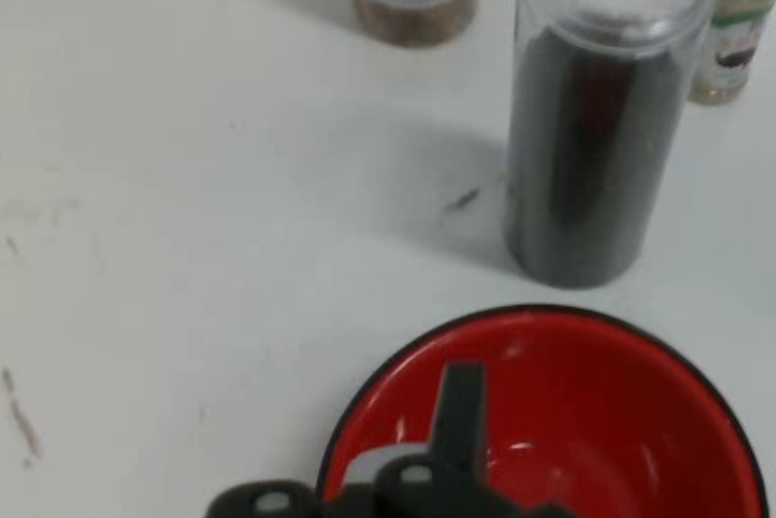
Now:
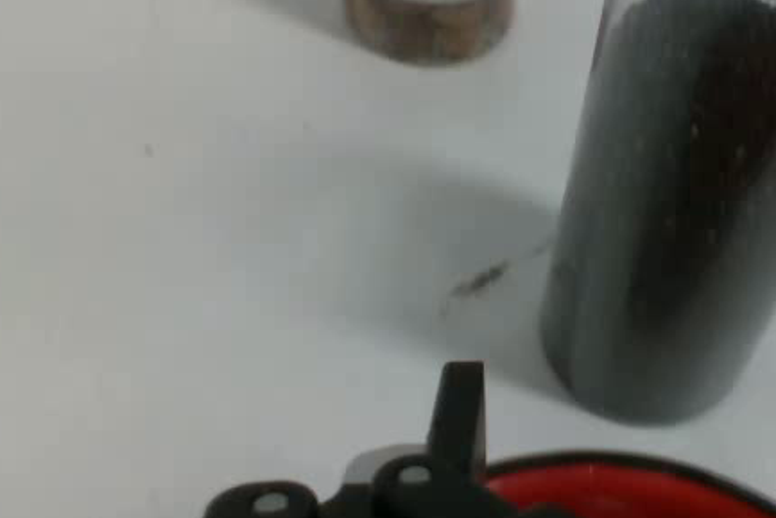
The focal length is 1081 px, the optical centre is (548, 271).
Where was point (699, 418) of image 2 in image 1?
[612, 284]
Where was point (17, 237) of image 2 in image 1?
[155, 193]
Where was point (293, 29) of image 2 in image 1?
[319, 28]
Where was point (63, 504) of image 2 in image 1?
[214, 361]
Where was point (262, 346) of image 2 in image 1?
[324, 256]
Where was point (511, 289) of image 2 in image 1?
[485, 207]
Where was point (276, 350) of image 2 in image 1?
[333, 258]
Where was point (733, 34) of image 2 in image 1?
[583, 73]
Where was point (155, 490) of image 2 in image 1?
[268, 349]
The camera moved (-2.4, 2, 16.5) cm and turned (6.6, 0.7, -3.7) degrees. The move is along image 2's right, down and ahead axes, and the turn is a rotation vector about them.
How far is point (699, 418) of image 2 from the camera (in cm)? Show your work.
Match in image 1: (612, 284)
Lens distortion: small
Without the rotation = (612, 284) rotated by (-6.6, -0.7, 3.7) degrees = (594, 413)
Shift in x = 594 - 699 = -105 px
Pixels from centre = 594 - 548 = 46 px
Depth = (focal length * move right - pixels from centre * move ahead) / shift = (1081 * (-2.4) - 46 * 16.5) / (-105) = (-2594.4 - 759) / (-105) = -3353.4 / (-105) = 31.9 cm
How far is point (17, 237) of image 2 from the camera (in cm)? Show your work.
Match in image 1: (155, 193)
Lens distortion: small
Without the rotation = (155, 193) rotated by (-6.6, -0.7, 3.7) degrees = (143, 292)
Shift in x = 143 - 17 = 126 px
Pixels from centre = 143 - 548 = -405 px
Depth = (focal length * move right - pixels from centre * move ahead) / shift = (1081 * (-2.4) - (-405) * 16.5) / 126 = (-2594.4 - (-6682.5)) / 126 = 4088.1 / 126 = 32.4 cm
